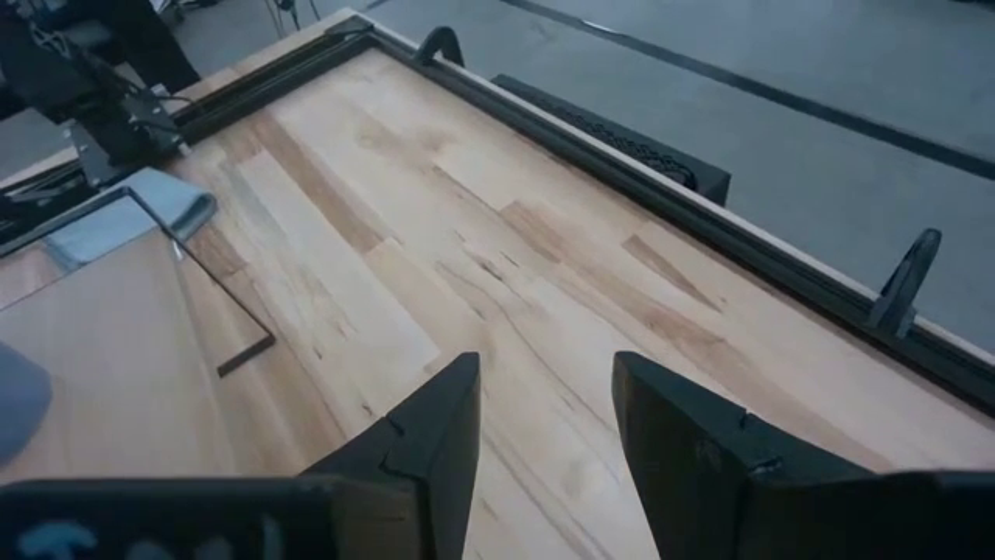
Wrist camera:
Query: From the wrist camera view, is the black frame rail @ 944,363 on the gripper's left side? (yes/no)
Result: no
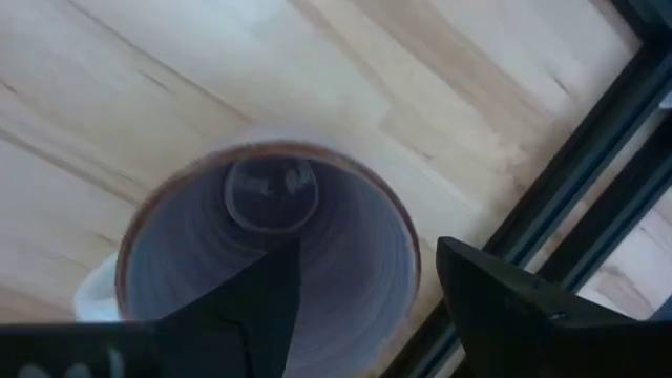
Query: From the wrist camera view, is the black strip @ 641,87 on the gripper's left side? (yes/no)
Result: no
